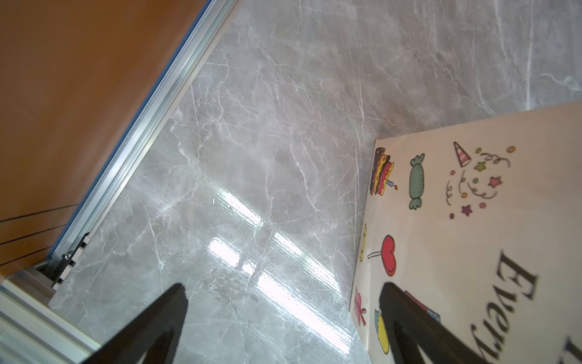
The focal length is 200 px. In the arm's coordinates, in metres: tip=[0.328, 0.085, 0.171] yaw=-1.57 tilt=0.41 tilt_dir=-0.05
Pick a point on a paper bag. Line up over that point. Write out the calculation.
Paper bag: at (443, 180)
Spot straight below the gripper: (282, 214)
Error right in the image ≈ 0.107 m
Error up in the image ≈ 0.047 m
Image right, in the arm's axes = (cos(yaw), sin(yaw)) = (cos(-1.57), sin(-1.57)) = (0.001, -1.000)
Image up, in the arm's axes = (-sin(yaw), cos(yaw)) = (1.000, 0.001)
Move = error right × image right + error up × image up = 0.107 × (0.001, -1.000) + 0.047 × (1.000, 0.001) = (0.047, -0.107) m
Goal = tip + move = (0.328, 0.085) + (0.047, -0.107) = (0.375, -0.022) m
Distance to move = √(0.047² + (-0.107)²) = 0.117 m
Lined up already (within 0.02 m)? 0.117 ≥ 0.02, so no
